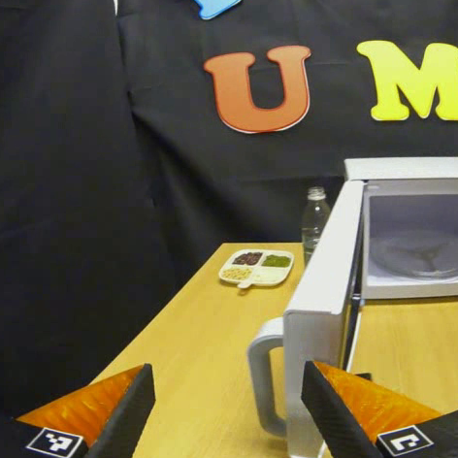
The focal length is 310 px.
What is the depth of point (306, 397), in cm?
13.7
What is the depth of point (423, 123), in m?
0.715
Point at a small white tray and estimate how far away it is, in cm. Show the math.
Position in the image: (264, 275)
Opposite edges: (220, 268), (291, 268)
Span in the image = 291 - 220 = 71 px
Actual span ≈ 15.7 cm
Depth = focal length · actual span / span in the image = 310 · 15.7 / 71 = 68.5 cm
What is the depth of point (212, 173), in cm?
87.2
